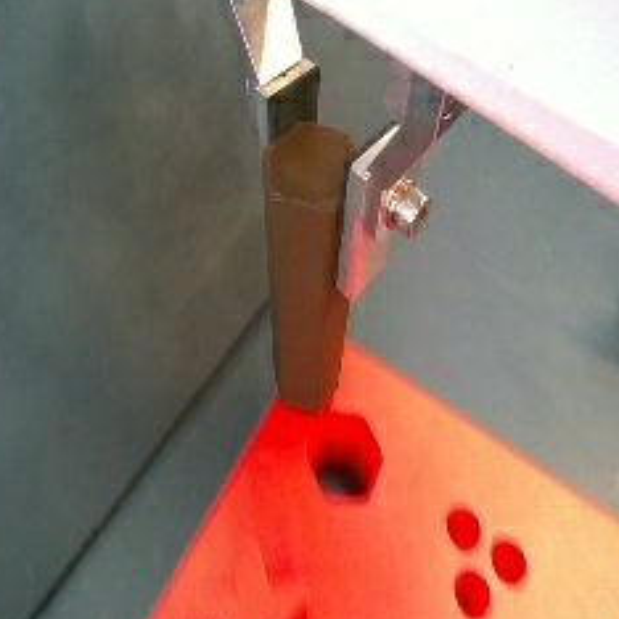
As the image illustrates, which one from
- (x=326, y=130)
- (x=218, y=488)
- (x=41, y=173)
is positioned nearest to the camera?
(x=326, y=130)

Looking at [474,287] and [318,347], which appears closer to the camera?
[318,347]

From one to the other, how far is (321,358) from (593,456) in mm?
196

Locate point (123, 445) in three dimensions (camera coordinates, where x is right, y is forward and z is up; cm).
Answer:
(-10.7, 23.1, -5.8)

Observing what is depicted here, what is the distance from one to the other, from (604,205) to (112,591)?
16.58 inches

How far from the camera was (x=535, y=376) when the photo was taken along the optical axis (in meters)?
0.279

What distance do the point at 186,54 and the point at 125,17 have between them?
1.48 inches

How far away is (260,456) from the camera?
7.75 inches

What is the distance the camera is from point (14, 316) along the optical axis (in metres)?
0.199

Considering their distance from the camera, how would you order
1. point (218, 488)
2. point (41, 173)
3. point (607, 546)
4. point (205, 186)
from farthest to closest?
point (205, 186), point (218, 488), point (41, 173), point (607, 546)

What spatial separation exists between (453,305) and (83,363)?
0.244m

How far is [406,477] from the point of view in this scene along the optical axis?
19.4 centimetres

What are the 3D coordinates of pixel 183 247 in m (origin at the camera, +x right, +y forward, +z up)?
(-0.078, 0.256, 0.029)

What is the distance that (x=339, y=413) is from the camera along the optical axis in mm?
209

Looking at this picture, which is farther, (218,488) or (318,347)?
(218,488)

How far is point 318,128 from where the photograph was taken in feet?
0.440

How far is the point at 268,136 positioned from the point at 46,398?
0.162 meters

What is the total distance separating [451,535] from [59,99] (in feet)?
0.858

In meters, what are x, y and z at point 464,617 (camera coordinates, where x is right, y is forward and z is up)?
(0.063, 0.168, -0.094)

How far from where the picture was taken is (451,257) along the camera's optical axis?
0.327 m

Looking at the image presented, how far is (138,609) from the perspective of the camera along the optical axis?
0.688 ft

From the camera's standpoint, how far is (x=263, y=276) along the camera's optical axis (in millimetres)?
293
